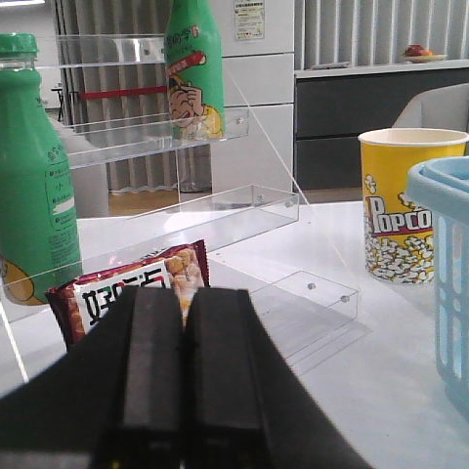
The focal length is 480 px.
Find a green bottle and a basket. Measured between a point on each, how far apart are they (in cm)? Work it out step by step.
Green bottle: pixel (25, 171), depth ≈ 35.3 cm
Basket: pixel (457, 188), depth ≈ 31.9 cm
Offset across the image ≈ 29.8 cm
Depth offset = 35.3 - 31.9 = 3.4 cm
Total distance = √(offset across the image² + depth offset²) = √(29.8² + 3.4²) = 30.0 cm
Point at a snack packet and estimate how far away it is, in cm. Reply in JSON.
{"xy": [80, 302], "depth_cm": 35.0}
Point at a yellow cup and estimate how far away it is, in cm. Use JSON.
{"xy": [397, 225], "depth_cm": 57.0}
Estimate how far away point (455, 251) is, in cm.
35.1
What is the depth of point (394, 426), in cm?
37.0
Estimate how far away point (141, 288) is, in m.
0.112
